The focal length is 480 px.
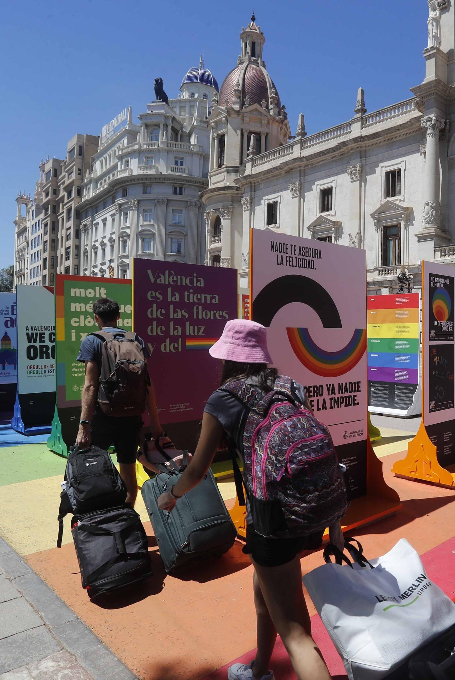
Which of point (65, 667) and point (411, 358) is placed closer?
point (65, 667)

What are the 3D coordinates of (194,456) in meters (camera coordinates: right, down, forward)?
(-0.15, 0.52, 2.14)

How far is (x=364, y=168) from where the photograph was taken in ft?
86.3

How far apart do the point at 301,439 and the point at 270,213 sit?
31753 millimetres

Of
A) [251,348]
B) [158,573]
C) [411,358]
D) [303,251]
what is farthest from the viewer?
[411,358]

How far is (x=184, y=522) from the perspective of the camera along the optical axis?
3.60 meters

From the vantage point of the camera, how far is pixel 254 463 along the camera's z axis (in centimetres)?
192

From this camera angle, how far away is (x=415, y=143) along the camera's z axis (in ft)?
78.4

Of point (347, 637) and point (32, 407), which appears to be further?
point (32, 407)

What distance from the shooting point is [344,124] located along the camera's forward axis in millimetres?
27297

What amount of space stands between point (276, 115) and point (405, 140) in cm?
1540

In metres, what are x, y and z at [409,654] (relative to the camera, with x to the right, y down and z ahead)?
(0.64, 1.11, 1.69)

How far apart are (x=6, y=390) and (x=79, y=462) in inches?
315

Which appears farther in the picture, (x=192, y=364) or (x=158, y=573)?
(x=192, y=364)

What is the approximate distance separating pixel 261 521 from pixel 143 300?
4.11 m

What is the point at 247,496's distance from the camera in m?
2.05

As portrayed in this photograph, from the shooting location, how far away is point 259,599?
2.27 m

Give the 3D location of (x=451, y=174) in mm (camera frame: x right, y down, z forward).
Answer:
(10585, -7792, 22547)

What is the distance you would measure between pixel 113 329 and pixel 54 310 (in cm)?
343

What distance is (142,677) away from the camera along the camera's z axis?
2.45m

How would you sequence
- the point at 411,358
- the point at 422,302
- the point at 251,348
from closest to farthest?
the point at 251,348
the point at 422,302
the point at 411,358

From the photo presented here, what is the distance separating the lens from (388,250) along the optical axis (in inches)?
1006

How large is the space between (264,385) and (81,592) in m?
2.32
